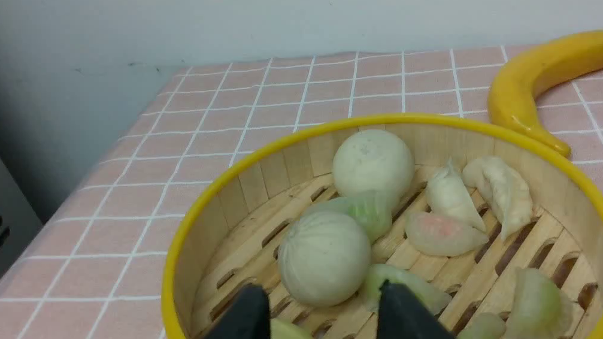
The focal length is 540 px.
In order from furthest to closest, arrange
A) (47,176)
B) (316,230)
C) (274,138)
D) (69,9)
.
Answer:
(47,176) > (69,9) > (274,138) > (316,230)

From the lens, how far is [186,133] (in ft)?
1.704

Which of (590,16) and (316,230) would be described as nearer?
(316,230)

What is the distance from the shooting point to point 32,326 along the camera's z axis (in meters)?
0.347

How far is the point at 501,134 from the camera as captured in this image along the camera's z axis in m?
0.348

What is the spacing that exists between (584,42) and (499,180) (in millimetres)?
215

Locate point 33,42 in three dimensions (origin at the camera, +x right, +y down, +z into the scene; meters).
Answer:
(-0.334, -0.158, 0.691)

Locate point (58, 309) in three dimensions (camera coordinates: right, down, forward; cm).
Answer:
(-15.8, 9.2, 35.5)

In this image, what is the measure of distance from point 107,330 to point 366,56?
1.288 feet

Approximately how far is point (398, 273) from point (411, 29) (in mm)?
353

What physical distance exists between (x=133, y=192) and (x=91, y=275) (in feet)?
0.302

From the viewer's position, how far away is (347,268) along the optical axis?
0.950ft

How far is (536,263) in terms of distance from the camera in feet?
1.015

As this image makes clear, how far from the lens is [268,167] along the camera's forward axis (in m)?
0.384

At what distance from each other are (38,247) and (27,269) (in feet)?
0.082

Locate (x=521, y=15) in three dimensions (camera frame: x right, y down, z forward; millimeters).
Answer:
(222, -155, 550)

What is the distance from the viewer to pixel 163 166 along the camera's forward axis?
477 mm

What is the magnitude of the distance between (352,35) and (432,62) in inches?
3.81

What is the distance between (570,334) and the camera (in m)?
0.256

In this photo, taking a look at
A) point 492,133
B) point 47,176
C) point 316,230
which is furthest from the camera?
point 47,176

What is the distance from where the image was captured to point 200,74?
0.629m

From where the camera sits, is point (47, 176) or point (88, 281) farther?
point (47, 176)

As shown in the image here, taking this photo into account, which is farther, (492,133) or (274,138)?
(274,138)
